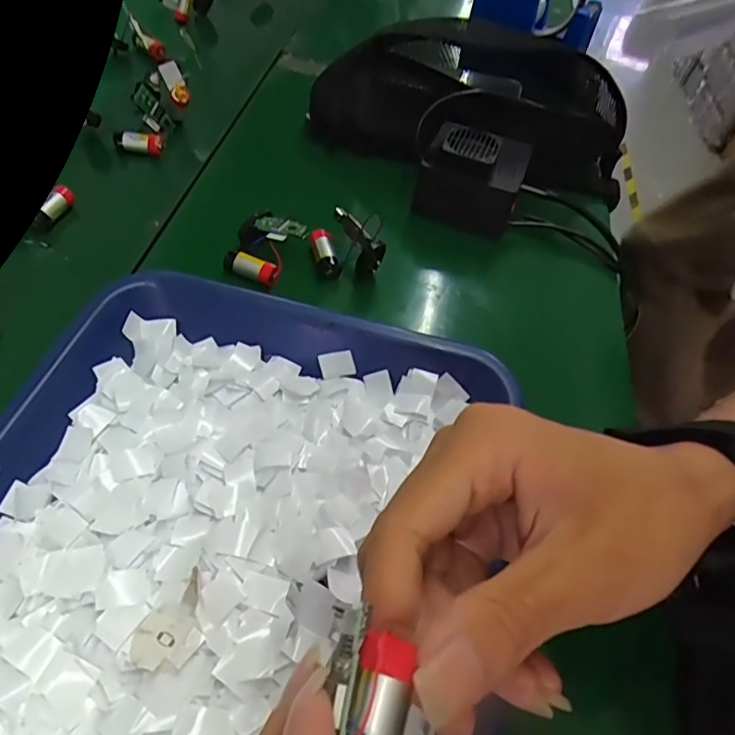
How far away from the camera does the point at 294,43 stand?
701mm

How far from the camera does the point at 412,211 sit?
439 mm

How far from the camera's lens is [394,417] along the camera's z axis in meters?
0.296

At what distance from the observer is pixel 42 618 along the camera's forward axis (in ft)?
0.733

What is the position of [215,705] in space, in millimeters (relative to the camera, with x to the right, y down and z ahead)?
(-60, 133, 210)

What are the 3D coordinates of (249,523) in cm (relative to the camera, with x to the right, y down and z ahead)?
(-5.6, 7.4, 25.2)

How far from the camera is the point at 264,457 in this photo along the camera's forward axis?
10.74 inches

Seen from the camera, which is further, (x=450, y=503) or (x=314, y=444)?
(x=314, y=444)

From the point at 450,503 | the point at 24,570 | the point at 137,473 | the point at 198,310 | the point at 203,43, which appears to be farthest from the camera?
the point at 203,43

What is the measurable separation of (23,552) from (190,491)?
74 mm

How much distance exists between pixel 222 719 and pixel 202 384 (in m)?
0.159

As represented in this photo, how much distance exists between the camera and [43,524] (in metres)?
0.244

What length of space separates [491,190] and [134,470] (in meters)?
0.308

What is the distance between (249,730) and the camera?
8.16 inches

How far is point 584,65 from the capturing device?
478mm

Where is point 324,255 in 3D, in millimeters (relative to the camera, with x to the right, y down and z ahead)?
(-31, -80, 377)

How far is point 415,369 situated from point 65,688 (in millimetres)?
219

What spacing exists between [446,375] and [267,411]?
10.4 centimetres

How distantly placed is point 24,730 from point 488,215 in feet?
1.317

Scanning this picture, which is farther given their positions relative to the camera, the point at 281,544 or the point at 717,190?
the point at 717,190

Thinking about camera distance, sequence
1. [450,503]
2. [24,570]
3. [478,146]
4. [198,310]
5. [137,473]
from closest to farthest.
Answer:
[450,503], [24,570], [137,473], [198,310], [478,146]

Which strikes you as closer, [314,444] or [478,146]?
[314,444]

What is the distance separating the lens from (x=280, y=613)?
0.230 meters
